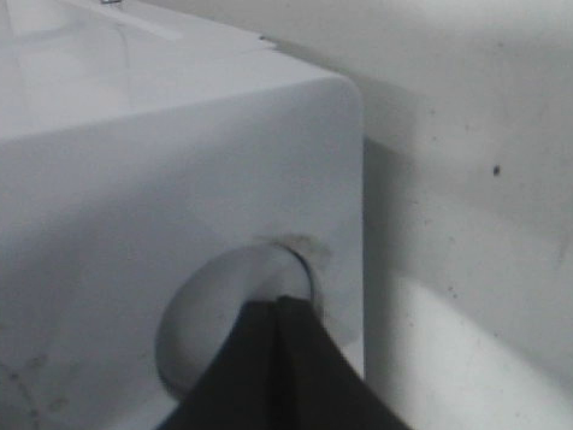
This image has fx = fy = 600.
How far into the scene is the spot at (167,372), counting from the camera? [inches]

4.4 in.

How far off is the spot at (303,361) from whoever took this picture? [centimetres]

9.2 cm.

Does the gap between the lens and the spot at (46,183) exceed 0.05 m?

Yep.

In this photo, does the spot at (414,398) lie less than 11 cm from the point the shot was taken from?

Nope.

